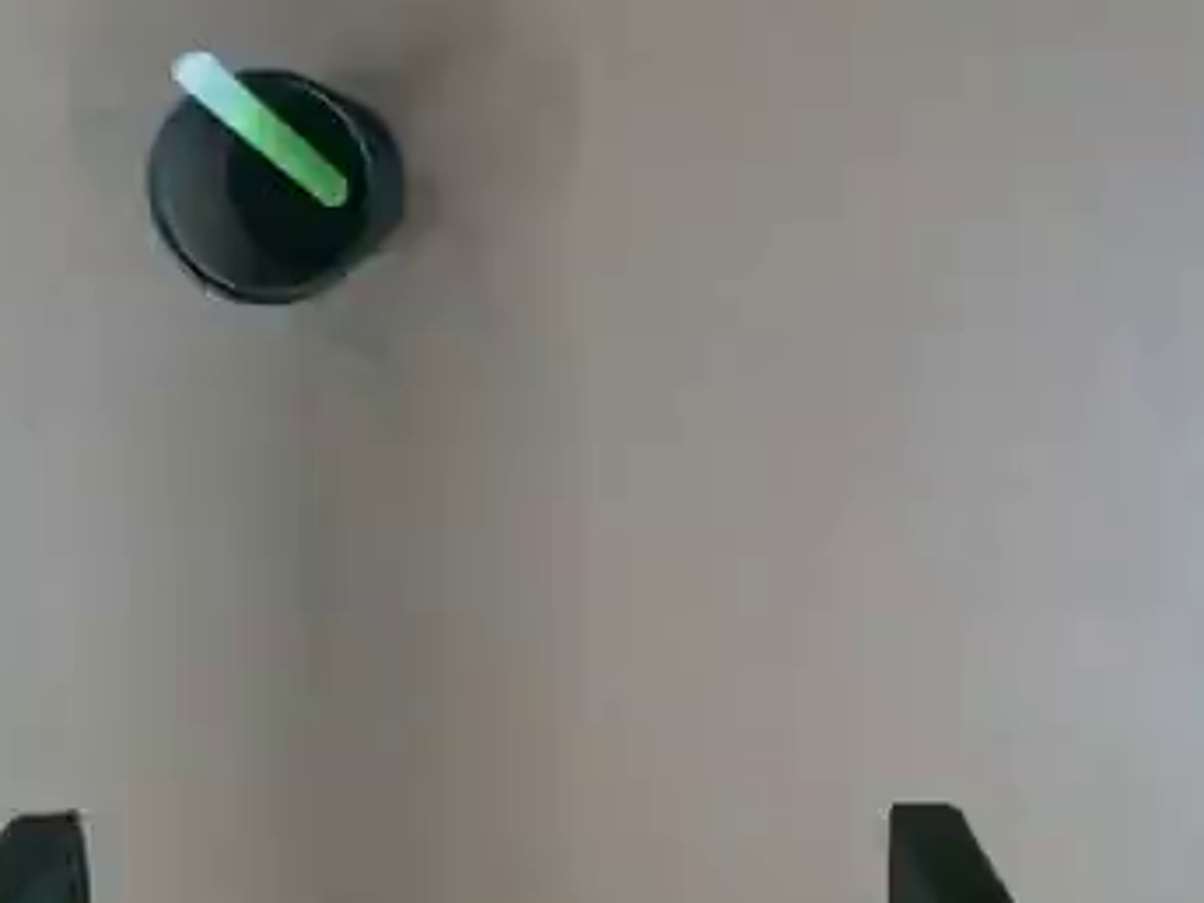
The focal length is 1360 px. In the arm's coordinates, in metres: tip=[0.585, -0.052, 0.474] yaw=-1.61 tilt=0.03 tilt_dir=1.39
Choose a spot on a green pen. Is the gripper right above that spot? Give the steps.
Green pen: pixel (201, 71)
Going straight down, the gripper lands at: (585, 344)
Offset right in the picture ≈ -0.133 m
Offset up in the picture ≈ 0.113 m
Picture right, in the arm's axes = (cos(yaw), sin(yaw)) = (cos(-1.61), sin(-1.61)) = (-0.039, -0.999)
Picture up, in the arm's axes = (-sin(yaw), cos(yaw)) = (0.999, -0.039)
Move = offset right × picture right + offset up × picture up = -0.133 × (-0.039, -0.999) + 0.113 × (0.999, -0.039) = (0.118, 0.128) m
Target = tip + move = (0.585, -0.052) + (0.118, 0.128) = (0.703, 0.076) m
Distance to move = √(0.118² + 0.128²) = 0.174 m
Lined up (within 0.02 m)? 0.174 ≥ 0.02, so no
